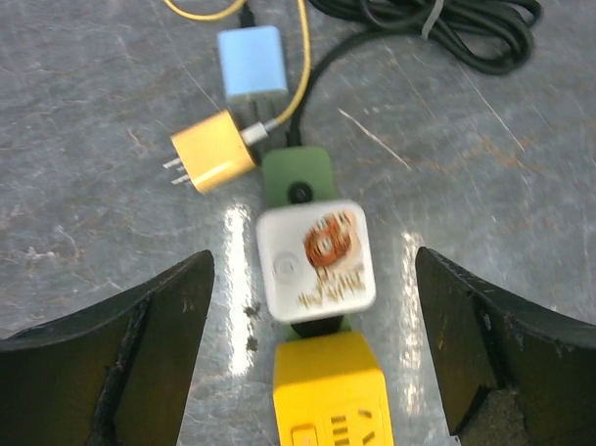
Prompt: Could you estimate how far the yellow charger near (210, 153) is from the fingertips of the gripper (metres)? Answer in JSON.
Response: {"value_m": 0.136}

Prompt: Fingers closer to the blue charger near (252, 63) or the green socket strip? Answer in JSON.
Response: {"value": "green socket strip"}

Prompt: Which one is less far from the gripper tips: the white cube adapter or the yellow cube socket? Answer in JSON.
Response: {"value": "white cube adapter"}

